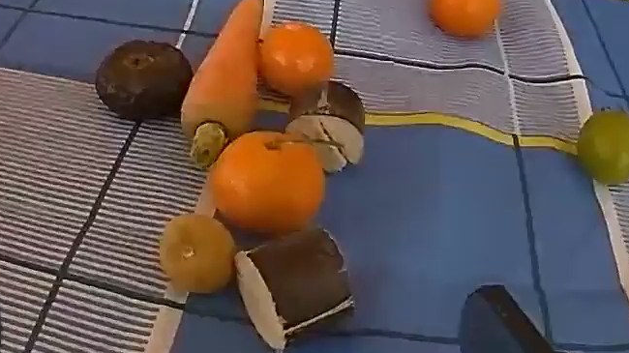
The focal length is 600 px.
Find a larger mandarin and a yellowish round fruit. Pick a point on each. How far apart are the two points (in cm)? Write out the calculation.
Larger mandarin: at (268, 182), depth ≈ 20.4 cm
Yellowish round fruit: at (198, 254), depth ≈ 18.9 cm
Difference across the image ≈ 3.2 cm
Depth difference = 20.4 − 18.9 = 1.5 cm
Total distance = √(difference across the image² + depth difference²) = √(3.2² + 1.5²) = 3.5 cm
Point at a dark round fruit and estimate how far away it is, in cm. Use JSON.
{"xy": [142, 80], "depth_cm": 25.4}
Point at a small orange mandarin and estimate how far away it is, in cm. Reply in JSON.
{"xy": [297, 58], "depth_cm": 26.2}
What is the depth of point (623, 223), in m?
0.21
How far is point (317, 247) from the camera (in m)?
0.17
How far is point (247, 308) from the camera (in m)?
0.19
